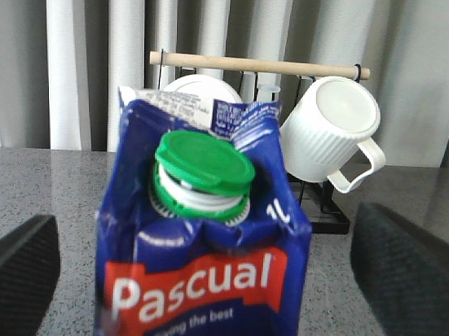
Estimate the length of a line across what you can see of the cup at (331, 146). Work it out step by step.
True size ≈ 12.2 cm
Edges: (324, 78), (337, 189)
Apparent size = √((337 − 324)² + (189 − 78)²) = 112 px
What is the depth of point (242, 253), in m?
0.114
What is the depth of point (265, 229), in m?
0.111
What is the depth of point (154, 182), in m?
0.117
